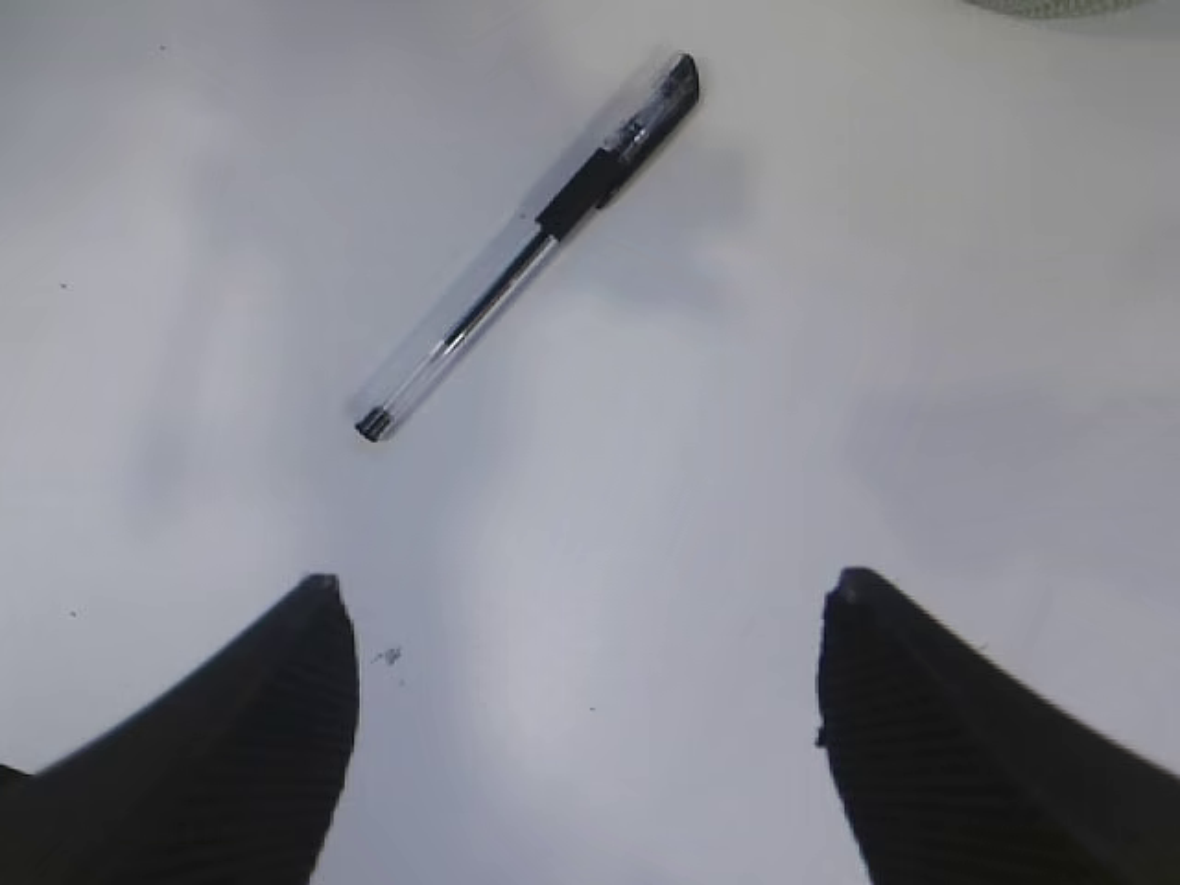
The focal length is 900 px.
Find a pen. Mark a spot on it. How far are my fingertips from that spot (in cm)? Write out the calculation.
Where the fingertips would meet: at (585, 597), depth ≈ 12.1 cm
Pen: at (530, 246), depth ≈ 27.3 cm
Forward = object depth - fingertip depth = 27.3 - 12.1 = 15.2 cm
Right of the fingertips ≈ -1.8 cm
Down from the fingertips ≈ -7.4 cm
Total distance = √(forward² + right² + down²) = √(15.2² + (-1.8)² + (-7.4)²) = 17.0 cm
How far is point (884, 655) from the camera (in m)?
0.098
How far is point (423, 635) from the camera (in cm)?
28.0
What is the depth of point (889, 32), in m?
0.285
